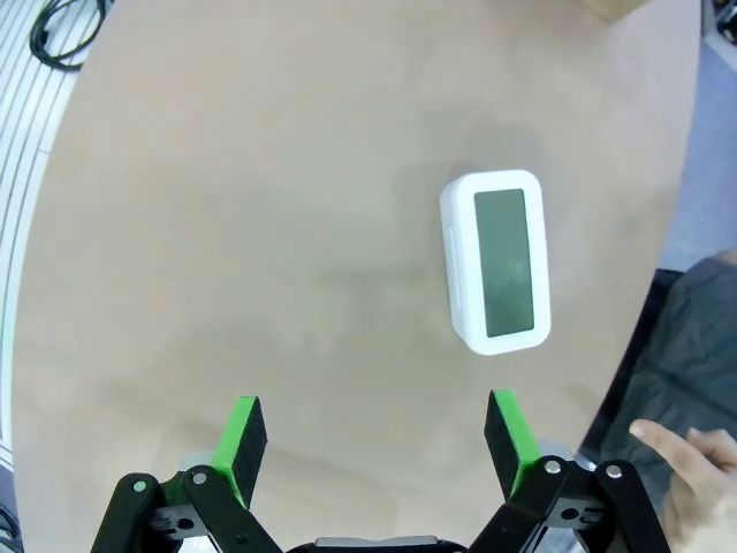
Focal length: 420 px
* **the surface at (286, 236) distance from viewpoint:** 0.330 metres
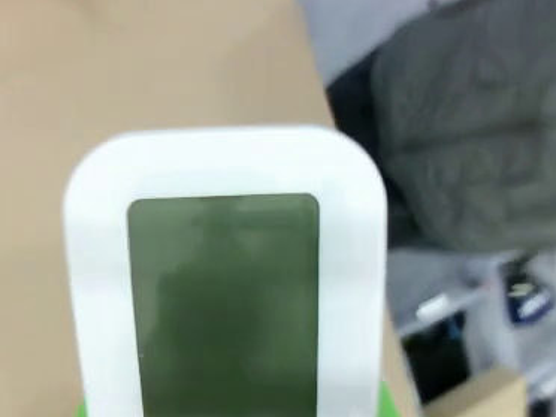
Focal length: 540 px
* **the surface at (395, 97) distance from viewpoint:** 0.717 metres
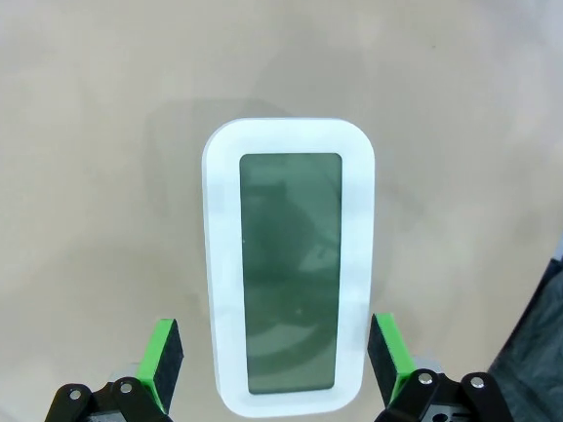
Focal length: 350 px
* **the surface at (538, 189) distance from viewpoint:** 0.201 metres
